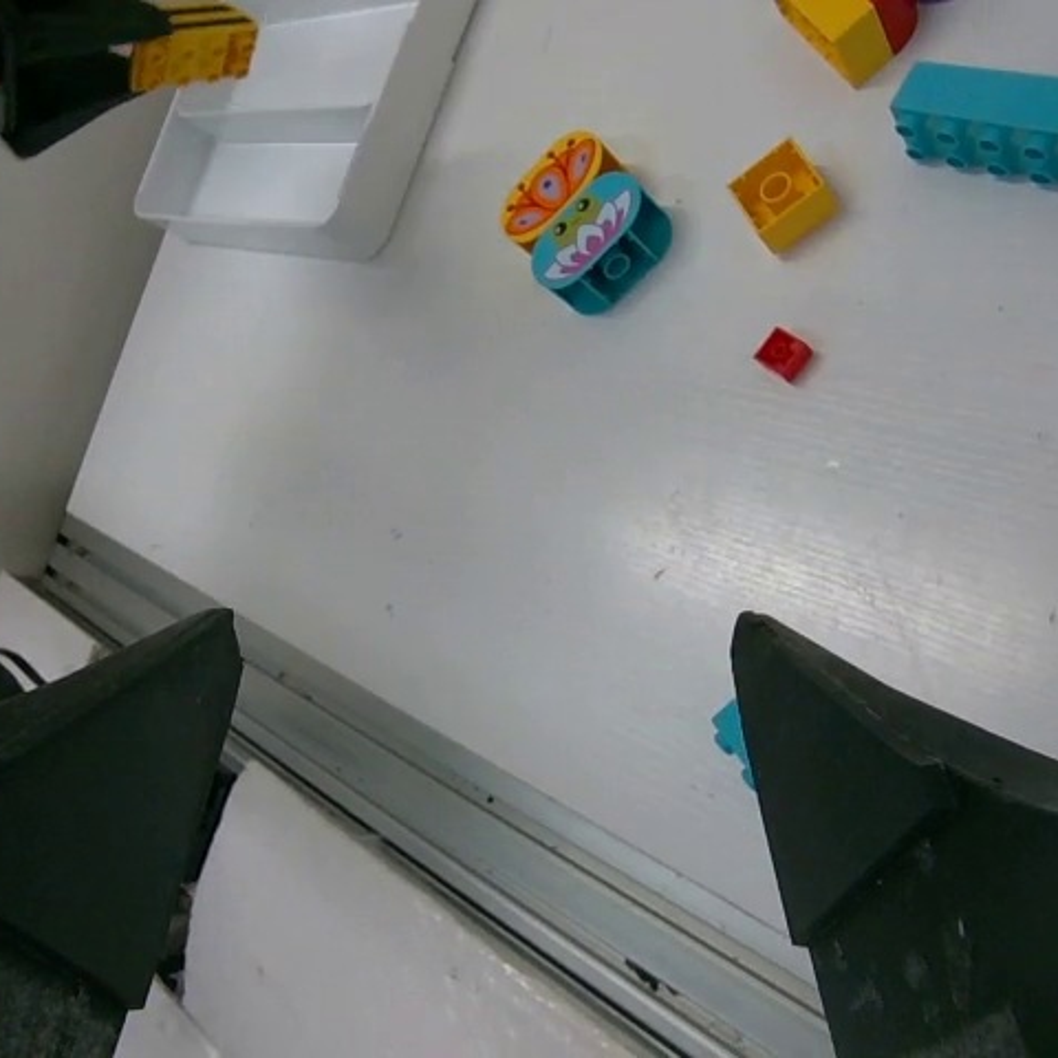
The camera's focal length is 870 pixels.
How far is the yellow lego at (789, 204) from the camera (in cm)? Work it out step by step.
Actual size ≈ 3.7 cm
Endpoints: (757, 164), (811, 231)
Size in the image = √((811 − 757)² + (231 − 164)²) = 86 px
Depth = focal length × actual size ÷ size in the image = 870 × 3.7 ÷ 86 = 37.4 cm
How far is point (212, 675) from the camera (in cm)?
13.7
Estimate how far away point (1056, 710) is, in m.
0.272
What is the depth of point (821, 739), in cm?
10.6
